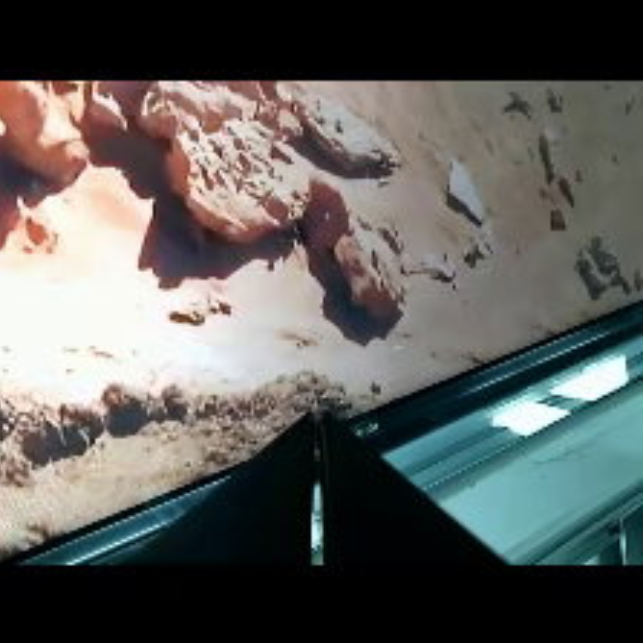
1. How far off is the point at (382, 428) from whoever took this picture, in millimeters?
435
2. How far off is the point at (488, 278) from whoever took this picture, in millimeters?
478
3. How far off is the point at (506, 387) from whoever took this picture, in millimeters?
492
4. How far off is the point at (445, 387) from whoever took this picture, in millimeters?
462
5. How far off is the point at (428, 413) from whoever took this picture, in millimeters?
455
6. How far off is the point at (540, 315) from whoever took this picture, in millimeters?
511
